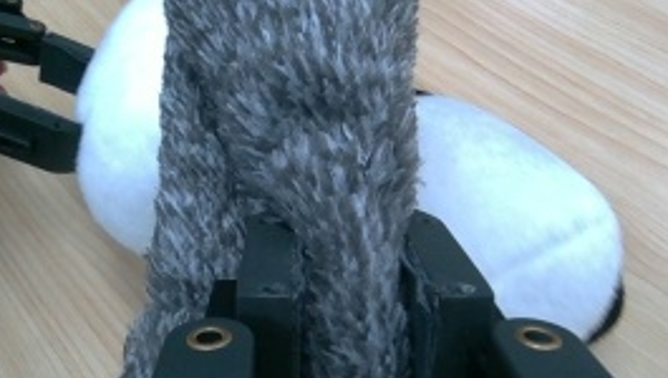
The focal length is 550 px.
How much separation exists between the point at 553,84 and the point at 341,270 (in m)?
0.275

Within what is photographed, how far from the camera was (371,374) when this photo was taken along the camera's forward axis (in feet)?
0.269

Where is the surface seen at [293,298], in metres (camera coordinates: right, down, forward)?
(-0.006, 0.015, 0.076)

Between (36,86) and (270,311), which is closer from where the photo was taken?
(270,311)

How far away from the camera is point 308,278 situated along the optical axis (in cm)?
8.8

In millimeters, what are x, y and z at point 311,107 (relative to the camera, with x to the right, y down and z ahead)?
(-4, -14, 94)

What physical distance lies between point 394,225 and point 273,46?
0.037 m

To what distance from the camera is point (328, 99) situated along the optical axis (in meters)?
0.094

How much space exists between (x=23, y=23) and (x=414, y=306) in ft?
0.787

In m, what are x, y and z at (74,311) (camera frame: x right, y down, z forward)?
(-0.129, 0.061, 0.260)

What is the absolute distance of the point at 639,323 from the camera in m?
0.242

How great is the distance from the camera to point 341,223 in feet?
0.288

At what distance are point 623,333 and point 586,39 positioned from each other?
18.3cm

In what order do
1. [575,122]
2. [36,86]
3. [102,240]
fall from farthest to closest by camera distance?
[36,86]
[575,122]
[102,240]

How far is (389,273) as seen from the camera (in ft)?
0.285

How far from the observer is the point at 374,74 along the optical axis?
95 millimetres

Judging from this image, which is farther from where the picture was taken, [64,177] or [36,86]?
[36,86]

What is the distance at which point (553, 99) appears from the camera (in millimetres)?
316

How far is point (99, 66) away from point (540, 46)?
0.252 m

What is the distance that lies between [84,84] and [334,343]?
7.15 inches

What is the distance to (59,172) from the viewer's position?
21.6cm

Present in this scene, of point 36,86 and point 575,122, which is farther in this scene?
point 36,86

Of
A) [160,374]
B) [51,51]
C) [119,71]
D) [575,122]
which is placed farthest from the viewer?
[575,122]
